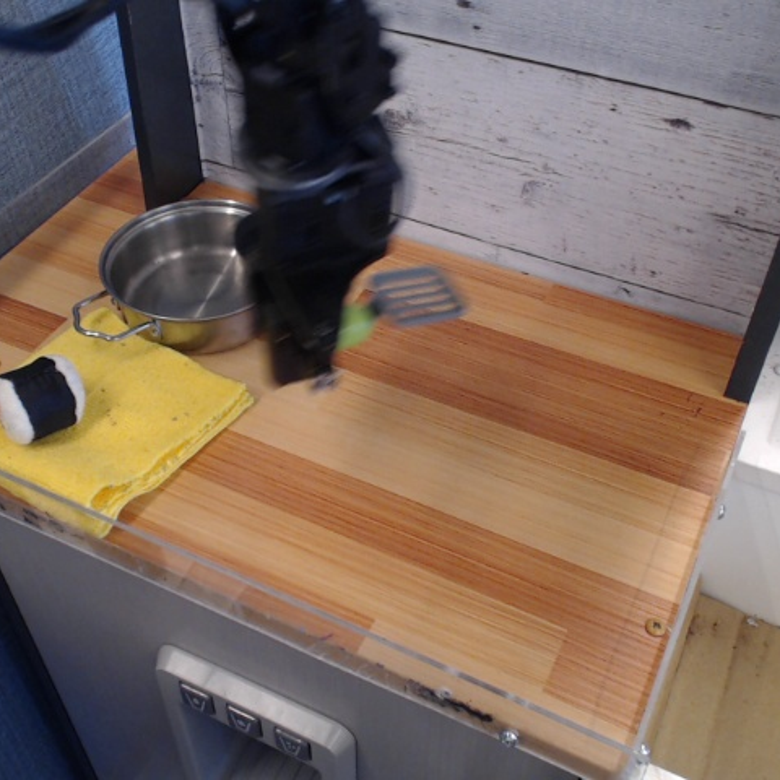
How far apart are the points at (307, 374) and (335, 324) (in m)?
0.067
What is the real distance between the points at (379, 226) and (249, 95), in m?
0.072
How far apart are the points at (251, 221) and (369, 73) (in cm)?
10.2
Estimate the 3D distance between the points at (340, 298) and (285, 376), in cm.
5.5
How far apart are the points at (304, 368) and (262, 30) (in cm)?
13.8
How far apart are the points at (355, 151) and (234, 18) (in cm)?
6.0
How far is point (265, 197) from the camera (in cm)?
34.7
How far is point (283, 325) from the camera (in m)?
0.369
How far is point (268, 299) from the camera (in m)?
0.424
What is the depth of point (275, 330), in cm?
37.2
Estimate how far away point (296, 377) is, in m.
0.413
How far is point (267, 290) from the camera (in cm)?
41.9
